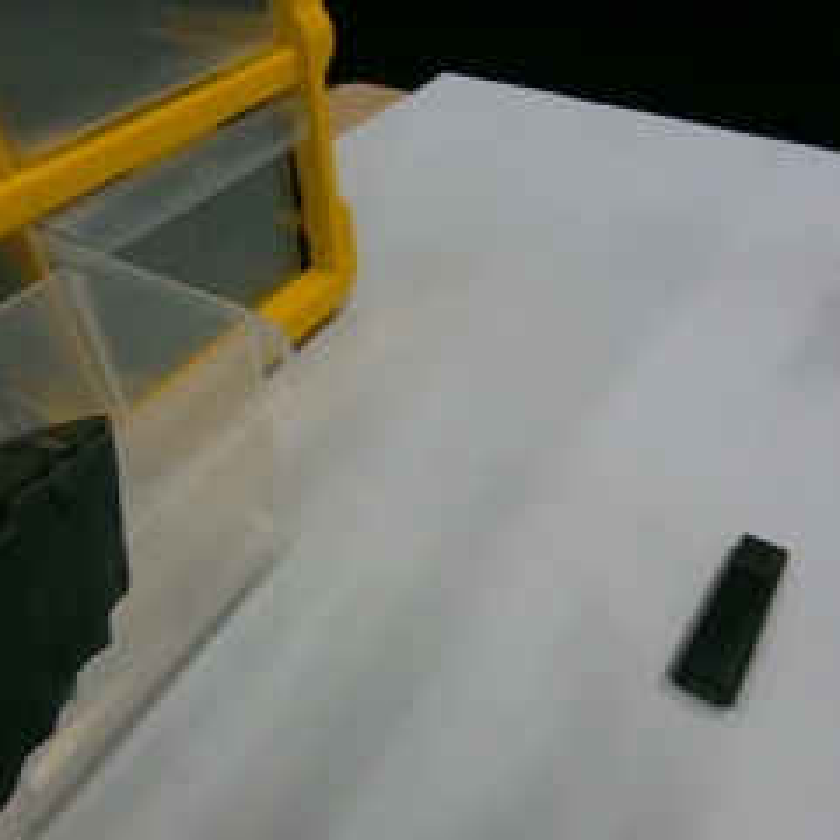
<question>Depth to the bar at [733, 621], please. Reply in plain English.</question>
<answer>The bar at [733, 621] has a depth from the camera of 0.230 meters.</answer>
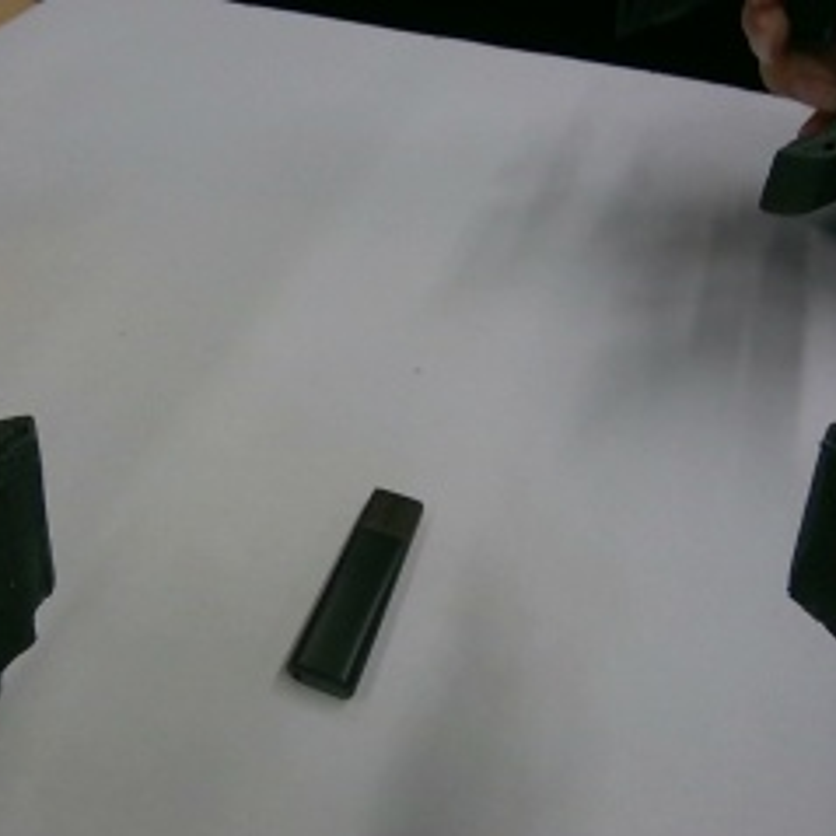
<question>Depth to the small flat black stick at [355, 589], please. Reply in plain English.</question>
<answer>The small flat black stick at [355, 589] has a depth from the camera of 0.203 meters.</answer>
